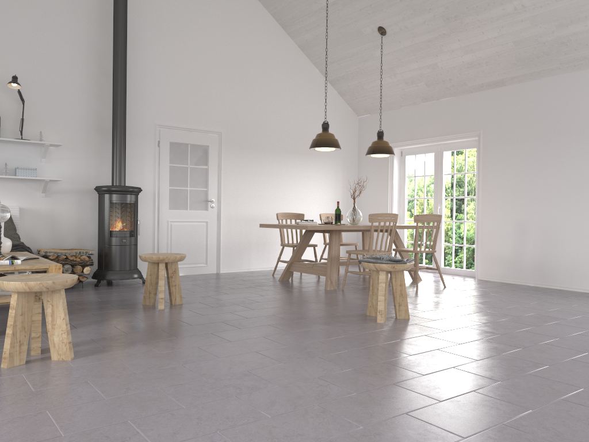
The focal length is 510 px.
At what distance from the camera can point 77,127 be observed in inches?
247

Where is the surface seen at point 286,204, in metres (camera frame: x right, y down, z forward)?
(-0.12, -0.27, 8.21)

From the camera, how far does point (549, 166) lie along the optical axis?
638 centimetres

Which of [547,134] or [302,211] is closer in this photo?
[547,134]

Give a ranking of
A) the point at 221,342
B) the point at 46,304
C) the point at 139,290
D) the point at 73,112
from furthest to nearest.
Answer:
the point at 73,112 → the point at 139,290 → the point at 221,342 → the point at 46,304

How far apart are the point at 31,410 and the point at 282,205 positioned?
6.11 m

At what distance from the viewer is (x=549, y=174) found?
6376 millimetres

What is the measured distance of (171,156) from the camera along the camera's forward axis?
7.05 m

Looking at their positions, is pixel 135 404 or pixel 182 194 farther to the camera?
pixel 182 194

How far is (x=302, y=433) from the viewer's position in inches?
79.3

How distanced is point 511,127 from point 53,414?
21.0ft

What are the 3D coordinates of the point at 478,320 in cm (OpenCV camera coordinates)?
(154, 83, 427)

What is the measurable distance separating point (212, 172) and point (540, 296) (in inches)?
179

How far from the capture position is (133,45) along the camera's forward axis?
6.69 metres

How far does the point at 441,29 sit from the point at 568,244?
3.13 m

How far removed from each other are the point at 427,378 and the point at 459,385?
17 centimetres

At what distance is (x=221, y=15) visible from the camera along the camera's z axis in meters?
7.45

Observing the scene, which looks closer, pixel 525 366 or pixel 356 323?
pixel 525 366

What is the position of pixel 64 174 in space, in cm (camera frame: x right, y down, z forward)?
(-280, -57, 621)

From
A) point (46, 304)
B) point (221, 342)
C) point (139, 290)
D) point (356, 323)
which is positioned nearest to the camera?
point (46, 304)

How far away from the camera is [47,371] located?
275cm

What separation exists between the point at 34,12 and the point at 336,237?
445 cm

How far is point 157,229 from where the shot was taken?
695 cm
